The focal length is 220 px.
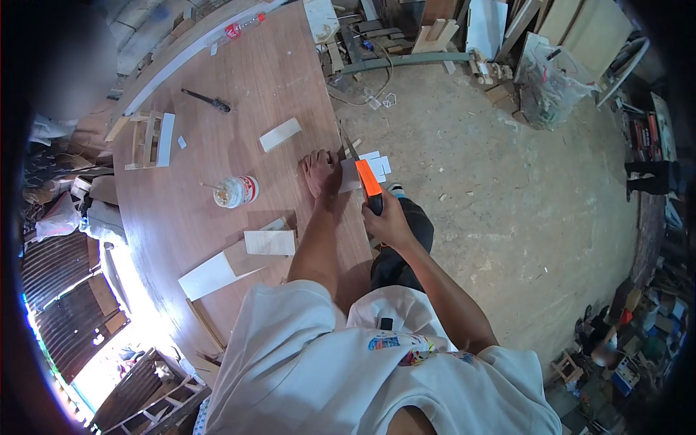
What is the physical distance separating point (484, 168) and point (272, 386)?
153.5 cm

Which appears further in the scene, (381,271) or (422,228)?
(422,228)

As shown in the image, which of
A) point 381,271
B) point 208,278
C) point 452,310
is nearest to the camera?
point 452,310

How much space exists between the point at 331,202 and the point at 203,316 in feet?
2.563

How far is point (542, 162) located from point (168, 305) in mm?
2533

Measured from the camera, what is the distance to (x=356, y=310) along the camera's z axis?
1.615ft

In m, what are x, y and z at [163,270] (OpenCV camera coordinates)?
(-0.870, 0.199, 0.681)

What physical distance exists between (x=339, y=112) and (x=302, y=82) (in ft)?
2.583

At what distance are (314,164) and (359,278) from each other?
1.127ft

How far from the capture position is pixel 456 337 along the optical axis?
35.4 centimetres

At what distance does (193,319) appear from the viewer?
2.379ft

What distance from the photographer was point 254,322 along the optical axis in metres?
0.214

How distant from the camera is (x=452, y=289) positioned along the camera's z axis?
356mm

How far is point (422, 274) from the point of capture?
14.92 inches

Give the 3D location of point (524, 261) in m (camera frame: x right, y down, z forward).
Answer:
(1.329, 0.293, 1.428)

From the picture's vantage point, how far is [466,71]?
1096mm

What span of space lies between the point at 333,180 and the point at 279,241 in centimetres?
21.7

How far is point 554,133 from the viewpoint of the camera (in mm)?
1130

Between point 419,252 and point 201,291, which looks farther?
point 201,291

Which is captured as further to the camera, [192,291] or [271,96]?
[192,291]

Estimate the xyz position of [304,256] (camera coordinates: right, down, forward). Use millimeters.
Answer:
(-90, 51, 352)

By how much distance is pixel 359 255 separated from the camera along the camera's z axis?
2.052 feet

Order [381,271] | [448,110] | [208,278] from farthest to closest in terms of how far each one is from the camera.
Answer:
[448,110]
[208,278]
[381,271]
